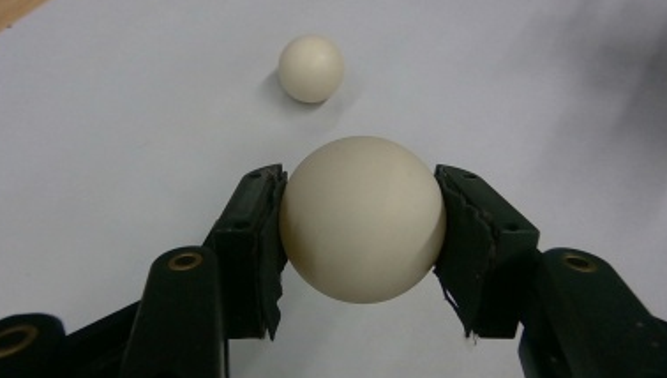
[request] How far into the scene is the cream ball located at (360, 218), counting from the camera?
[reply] About 6.9 centimetres
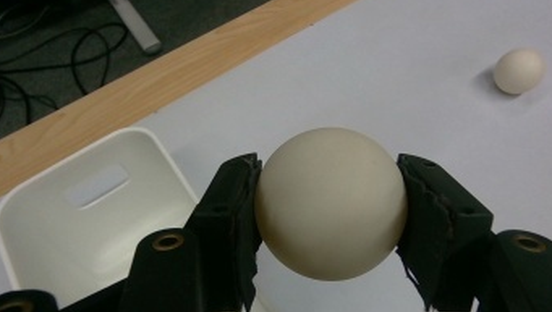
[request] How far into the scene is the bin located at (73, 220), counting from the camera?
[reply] About 24.3 centimetres
